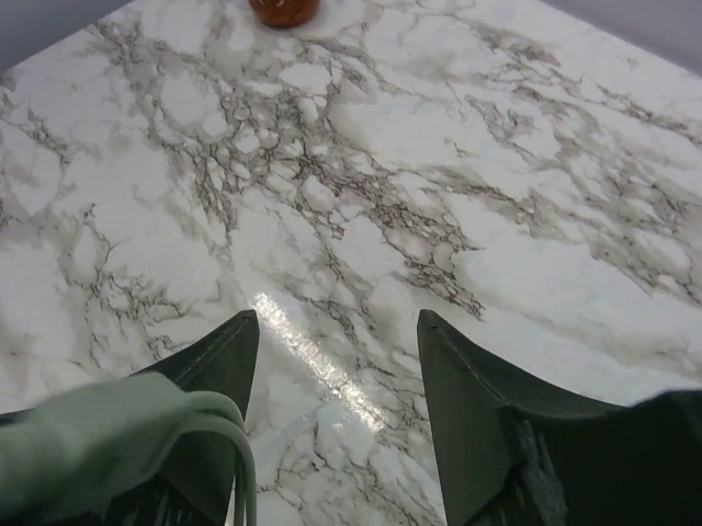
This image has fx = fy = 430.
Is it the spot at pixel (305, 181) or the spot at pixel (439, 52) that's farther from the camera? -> the spot at pixel (439, 52)
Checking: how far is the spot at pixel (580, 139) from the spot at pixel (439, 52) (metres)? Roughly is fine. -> 0.17 meters
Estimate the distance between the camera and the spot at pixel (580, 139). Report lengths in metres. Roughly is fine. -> 0.37 meters
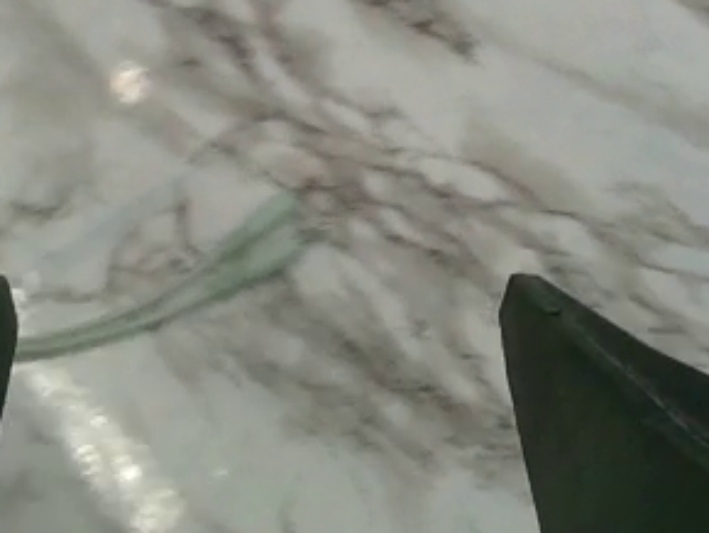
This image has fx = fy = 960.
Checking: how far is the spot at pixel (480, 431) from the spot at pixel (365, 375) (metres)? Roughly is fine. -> 0.04 meters
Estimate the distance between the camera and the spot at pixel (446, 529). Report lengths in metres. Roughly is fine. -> 0.31 meters
